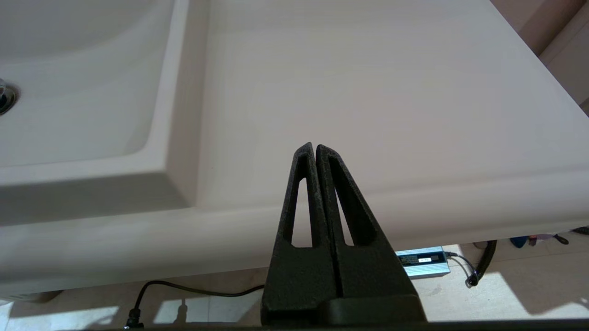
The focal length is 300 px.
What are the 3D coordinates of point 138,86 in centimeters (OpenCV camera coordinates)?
(-19.0, -9.8, 35.2)

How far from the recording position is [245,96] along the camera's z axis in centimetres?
30.5

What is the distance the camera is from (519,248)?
976 millimetres

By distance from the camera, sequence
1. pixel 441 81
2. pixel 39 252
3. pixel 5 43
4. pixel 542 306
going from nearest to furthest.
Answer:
pixel 39 252
pixel 441 81
pixel 5 43
pixel 542 306

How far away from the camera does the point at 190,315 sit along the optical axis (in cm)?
87.3

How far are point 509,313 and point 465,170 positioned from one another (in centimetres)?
88.8

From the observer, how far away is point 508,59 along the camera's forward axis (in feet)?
1.062

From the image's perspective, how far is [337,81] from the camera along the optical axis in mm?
314

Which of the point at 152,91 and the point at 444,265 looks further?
the point at 444,265

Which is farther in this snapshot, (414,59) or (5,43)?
(5,43)

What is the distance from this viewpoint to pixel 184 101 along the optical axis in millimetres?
238

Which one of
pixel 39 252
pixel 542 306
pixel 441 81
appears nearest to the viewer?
pixel 39 252

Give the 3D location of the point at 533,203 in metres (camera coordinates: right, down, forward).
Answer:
(0.191, 0.029, 0.237)

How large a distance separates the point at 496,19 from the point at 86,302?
1.208 m

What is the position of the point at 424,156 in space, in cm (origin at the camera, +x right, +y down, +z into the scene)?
(11.3, -0.9, 26.1)

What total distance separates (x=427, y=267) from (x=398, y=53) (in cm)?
79.1

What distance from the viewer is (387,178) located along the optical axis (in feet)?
0.819

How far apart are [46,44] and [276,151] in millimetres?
396

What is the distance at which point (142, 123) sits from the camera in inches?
12.39

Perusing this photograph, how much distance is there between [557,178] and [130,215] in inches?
13.63

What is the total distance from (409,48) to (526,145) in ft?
0.524

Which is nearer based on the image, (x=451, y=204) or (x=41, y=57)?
(x=451, y=204)

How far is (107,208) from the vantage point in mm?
218
